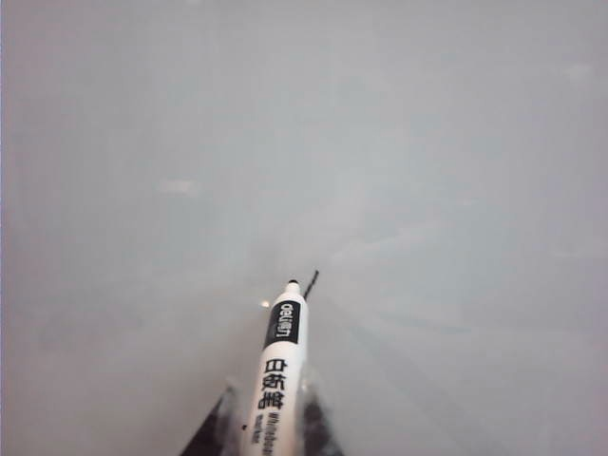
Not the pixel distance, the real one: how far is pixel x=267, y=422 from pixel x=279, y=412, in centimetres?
0.6 cm
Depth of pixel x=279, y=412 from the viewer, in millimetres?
93 mm
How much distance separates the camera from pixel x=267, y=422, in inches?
3.4 in
